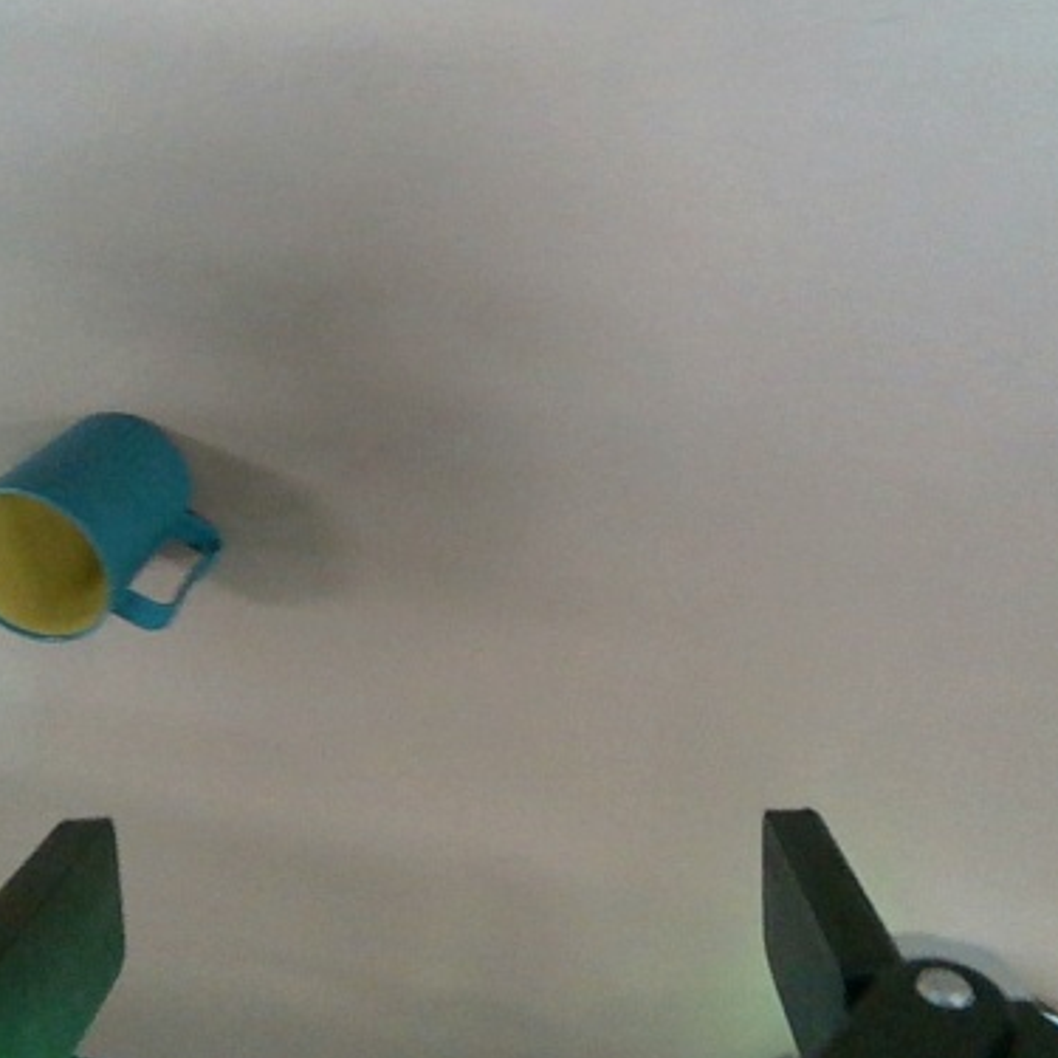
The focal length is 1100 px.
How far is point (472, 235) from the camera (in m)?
0.50
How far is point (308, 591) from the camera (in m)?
0.60
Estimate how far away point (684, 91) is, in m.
0.46
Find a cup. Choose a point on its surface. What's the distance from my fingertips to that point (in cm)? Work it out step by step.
Where the fingertips would meet: at (448, 828), depth: about 16.4 cm
Cup: at (52, 545), depth: about 52.2 cm
Ahead = object depth - fingertip depth = 52.2 - 16.4 = 35.8 cm
Right of the fingertips: about -21.4 cm
Down from the fingertips: about -0.4 cm
Total distance = sqrt(ahead^2 + right^2 + down^2) = sqrt(35.8^2 + (-21.4)^2 + (-0.4)^2) = 41.7 cm
